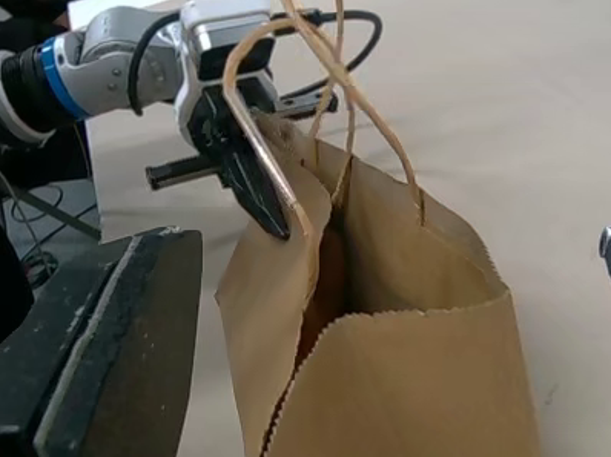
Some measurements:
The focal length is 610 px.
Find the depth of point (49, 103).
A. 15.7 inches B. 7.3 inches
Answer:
A.
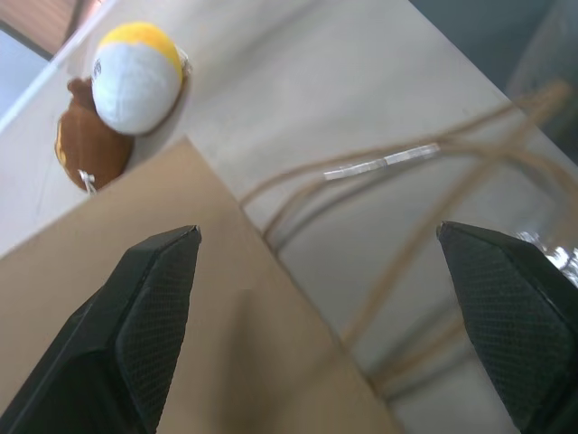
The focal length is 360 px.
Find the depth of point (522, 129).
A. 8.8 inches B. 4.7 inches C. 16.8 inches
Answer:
B.
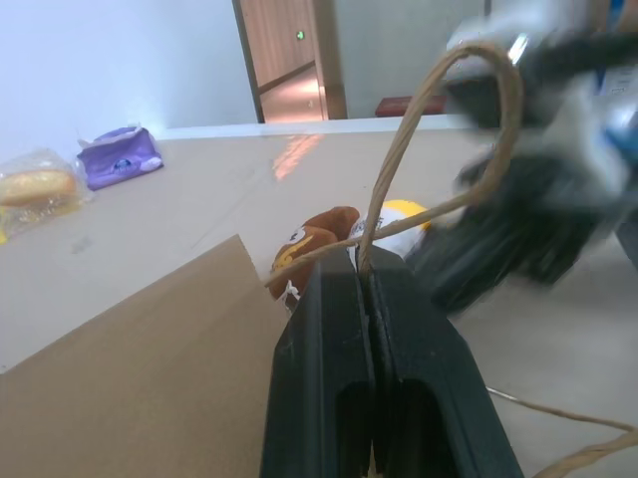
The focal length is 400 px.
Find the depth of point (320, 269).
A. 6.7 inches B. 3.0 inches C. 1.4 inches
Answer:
B.
